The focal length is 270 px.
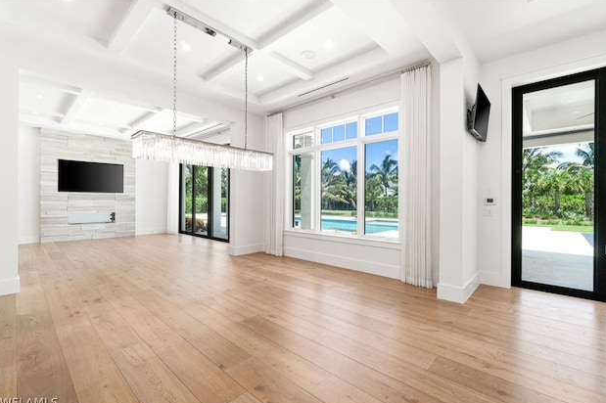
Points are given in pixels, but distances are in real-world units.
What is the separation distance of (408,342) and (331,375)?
2.64ft

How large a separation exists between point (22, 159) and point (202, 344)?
8570 mm

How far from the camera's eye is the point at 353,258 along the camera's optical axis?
182 inches

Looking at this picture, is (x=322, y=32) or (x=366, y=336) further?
(x=322, y=32)

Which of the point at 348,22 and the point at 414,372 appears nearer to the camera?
the point at 414,372

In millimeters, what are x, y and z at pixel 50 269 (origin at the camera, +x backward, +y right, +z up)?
(-4484, -4229, -1139)

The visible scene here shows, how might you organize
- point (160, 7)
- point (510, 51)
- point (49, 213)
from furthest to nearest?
point (49, 213) → point (510, 51) → point (160, 7)

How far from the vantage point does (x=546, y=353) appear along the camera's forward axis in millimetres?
2085

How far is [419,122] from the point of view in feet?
12.5

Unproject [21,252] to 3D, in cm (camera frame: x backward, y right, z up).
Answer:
(-587, -618, -113)

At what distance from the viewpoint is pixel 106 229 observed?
8334 mm

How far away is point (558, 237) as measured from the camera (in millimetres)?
3538

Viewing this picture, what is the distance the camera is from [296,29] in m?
3.14

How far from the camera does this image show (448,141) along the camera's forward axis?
3224mm

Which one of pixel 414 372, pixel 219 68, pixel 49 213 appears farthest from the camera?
pixel 49 213

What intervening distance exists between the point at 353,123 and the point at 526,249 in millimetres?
3195

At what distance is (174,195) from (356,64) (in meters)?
7.85

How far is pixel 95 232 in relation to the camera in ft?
26.6

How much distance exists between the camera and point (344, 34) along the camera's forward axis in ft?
11.0

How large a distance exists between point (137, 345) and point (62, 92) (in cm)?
545

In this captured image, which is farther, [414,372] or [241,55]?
[241,55]

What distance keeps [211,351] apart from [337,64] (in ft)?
13.3

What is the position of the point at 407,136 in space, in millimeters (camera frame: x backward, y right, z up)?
(-3918, 1523, 947)
